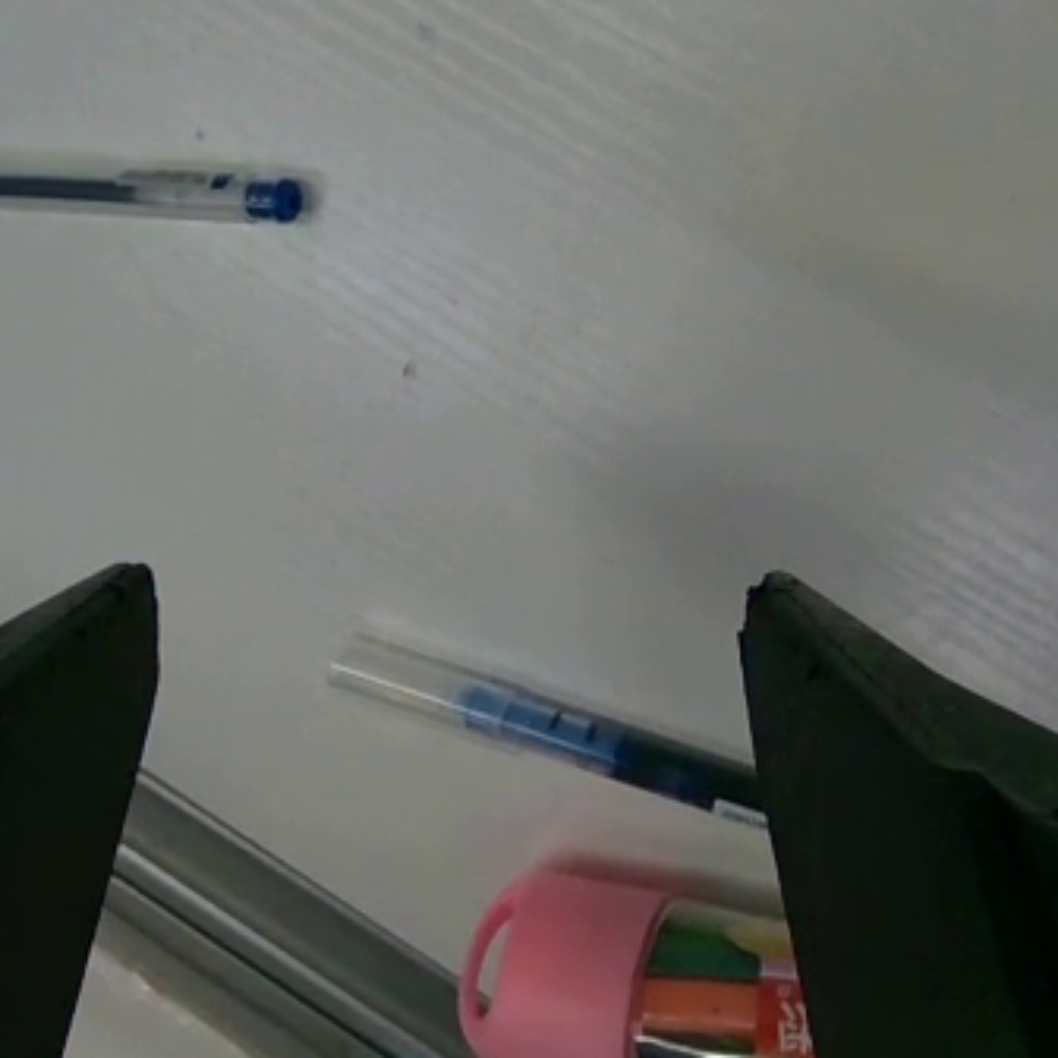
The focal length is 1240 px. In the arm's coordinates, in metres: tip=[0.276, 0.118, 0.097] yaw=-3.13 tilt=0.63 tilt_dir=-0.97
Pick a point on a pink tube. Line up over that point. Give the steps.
Pink tube: at (672, 1015)
Going straight down, the gripper lands at: (637, 393)
Offset right in the image ≈ 0.020 m
Offset up in the image ≈ -0.110 m
Image right, in the arm's axes = (cos(yaw), sin(yaw)) = (cos(-3.13), sin(-3.13)) = (-1.000, -0.012)
Image up, in the arm's axes = (-sin(yaw), cos(yaw)) = (0.012, -1.000)
Move = offset right × image right + offset up × image up = 0.020 × (-1.000, -0.012) + (-0.110) × (0.012, -1.000) = (-0.021, 0.110) m
Goal = tip + move = (0.276, 0.118) + (-0.021, 0.110) = (0.255, 0.228) m
Distance to move = √((-0.021)² + 0.110²) = 0.112 m
Lined up to begin with (within 0.02 m)? 0.112 ≥ 0.02, so no
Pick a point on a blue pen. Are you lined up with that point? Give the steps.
Blue pen: at (11, 184)
Going straight down, the gripper lands at: (637, 393)
Offset right in the image ≈ -0.133 m
Offset up in the image ≈ 0.029 m
Image right, in the arm's axes = (cos(yaw), sin(yaw)) = (cos(-3.13), sin(-3.13)) = (-1.000, -0.012)
Image up, in the arm's axes = (-sin(yaw), cos(yaw)) = (0.012, -1.000)
Move = offset right × image right + offset up × image up = -0.133 × (-1.000, -0.012) + 0.029 × (0.012, -1.000) = (0.133, -0.027) m
Goal = tip + move = (0.276, 0.118) + (0.133, -0.027) = (0.409, 0.091) m
Distance to move = √(0.133² + (-0.027)²) = 0.136 m
Lined up (within 0.02 m)? 0.136 ≥ 0.02, so no
